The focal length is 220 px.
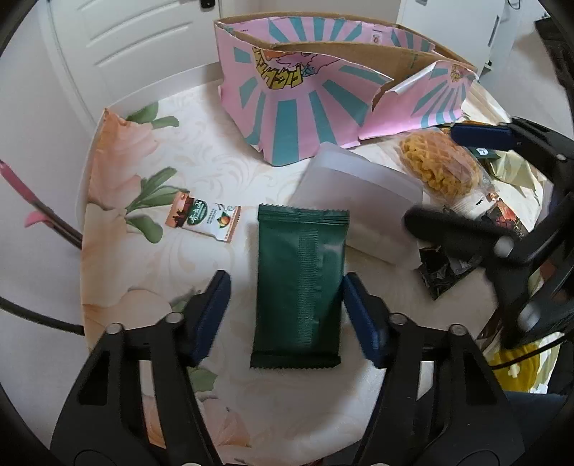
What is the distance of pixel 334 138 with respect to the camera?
175 mm

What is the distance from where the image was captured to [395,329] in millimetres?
69

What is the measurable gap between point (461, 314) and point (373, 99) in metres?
0.182

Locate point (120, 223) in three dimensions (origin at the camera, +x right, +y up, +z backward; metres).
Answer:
(-0.143, -0.004, -0.150)

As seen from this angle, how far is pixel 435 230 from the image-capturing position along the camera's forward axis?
79mm

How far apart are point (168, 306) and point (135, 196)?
0.105 meters

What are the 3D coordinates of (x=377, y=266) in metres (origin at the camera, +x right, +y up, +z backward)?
(0.061, -0.032, -0.139)

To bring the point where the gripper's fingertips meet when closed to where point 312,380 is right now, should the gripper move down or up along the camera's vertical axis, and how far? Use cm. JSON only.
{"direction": "down", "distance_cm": 5.9}

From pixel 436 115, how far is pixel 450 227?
23.0 centimetres

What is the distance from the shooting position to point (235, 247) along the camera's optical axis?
0.144 m

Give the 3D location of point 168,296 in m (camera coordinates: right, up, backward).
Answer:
(-0.078, -0.052, -0.124)

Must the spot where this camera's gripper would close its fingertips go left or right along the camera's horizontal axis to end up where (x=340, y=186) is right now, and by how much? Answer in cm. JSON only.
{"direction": "right", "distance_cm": 3.3}

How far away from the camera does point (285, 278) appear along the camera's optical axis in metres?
0.115

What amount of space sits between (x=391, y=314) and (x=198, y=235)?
0.130m

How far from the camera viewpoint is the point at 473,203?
0.165m

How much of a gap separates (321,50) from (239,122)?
0.117m

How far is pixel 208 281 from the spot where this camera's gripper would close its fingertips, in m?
0.051

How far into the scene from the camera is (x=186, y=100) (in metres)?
0.236

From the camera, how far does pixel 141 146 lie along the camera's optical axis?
19.8 cm

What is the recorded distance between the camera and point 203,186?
6.68 inches

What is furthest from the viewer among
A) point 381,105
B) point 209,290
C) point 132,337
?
point 381,105

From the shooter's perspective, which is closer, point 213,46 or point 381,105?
point 381,105

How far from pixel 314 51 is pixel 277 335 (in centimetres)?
16.1

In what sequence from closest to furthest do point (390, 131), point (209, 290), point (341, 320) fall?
point (209, 290) → point (341, 320) → point (390, 131)

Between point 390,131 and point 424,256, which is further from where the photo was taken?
point 390,131

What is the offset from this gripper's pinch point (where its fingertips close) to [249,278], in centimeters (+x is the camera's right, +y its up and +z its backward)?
(-2.3, -0.3, -0.4)

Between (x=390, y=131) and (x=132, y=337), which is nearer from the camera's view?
(x=132, y=337)
